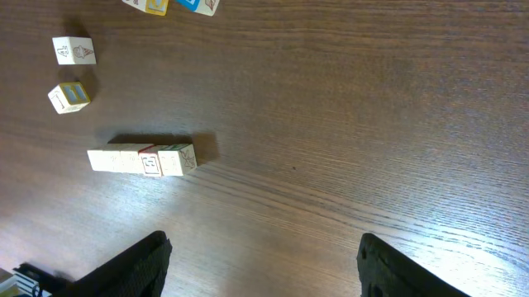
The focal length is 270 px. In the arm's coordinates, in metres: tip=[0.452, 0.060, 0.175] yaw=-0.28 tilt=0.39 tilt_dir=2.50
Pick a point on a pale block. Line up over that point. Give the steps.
Pale block: pixel (74, 48)
Where the gripper would land: (330, 132)
Offset right in the picture ≈ -0.296 m
Offset up in the picture ≈ 0.082 m
Picture right, in the arm's axes = (cos(yaw), sin(yaw)) = (cos(-0.28), sin(-0.28)) = (0.961, -0.276)
Picture up, in the arm's axes = (-sin(yaw), cos(yaw)) = (0.276, 0.961)
Move = offset right × picture right + offset up × picture up = -0.296 × (0.961, -0.276) + 0.082 × (0.276, 0.961) = (-0.262, 0.160) m
Goal = tip + move = (0.452, 0.060) + (-0.262, 0.160) = (0.190, 0.220) m
Length of the move = √((-0.262)² + 0.160²) = 0.307 m
Already lined up (within 0.02 m)? 0.307 ≥ 0.02, so no
